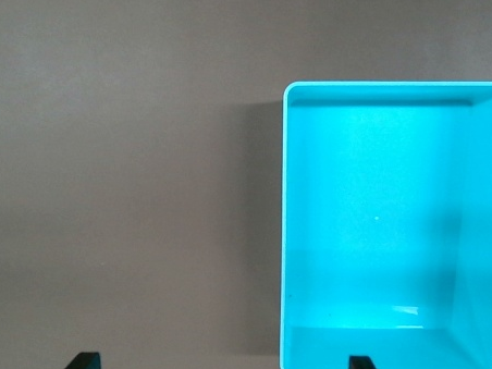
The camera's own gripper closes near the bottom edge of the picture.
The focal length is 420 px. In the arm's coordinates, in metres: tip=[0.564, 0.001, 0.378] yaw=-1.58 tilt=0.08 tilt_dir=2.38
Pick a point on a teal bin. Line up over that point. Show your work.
Teal bin: pixel (402, 172)
Where the gripper would land: (259, 211)
Error right in the picture ≈ 0.165 m
Error up in the picture ≈ 0.044 m
Picture right, in the arm's axes = (cos(yaw), sin(yaw)) = (cos(-1.58), sin(-1.58)) = (-0.009, -1.000)
Picture up, in the arm's axes = (-sin(yaw), cos(yaw)) = (1.000, -0.009)
Move = error right × picture right + error up × picture up = 0.165 × (-0.009, -1.000) + 0.044 × (1.000, -0.009) = (0.043, -0.165) m
Goal = tip + move = (0.564, 0.001) + (0.043, -0.165) = (0.607, -0.164) m
Length of the move = √(0.043² + (-0.165)²) = 0.171 m
Lined up before moving (within 0.02 m)? 0.171 ≥ 0.02, so no
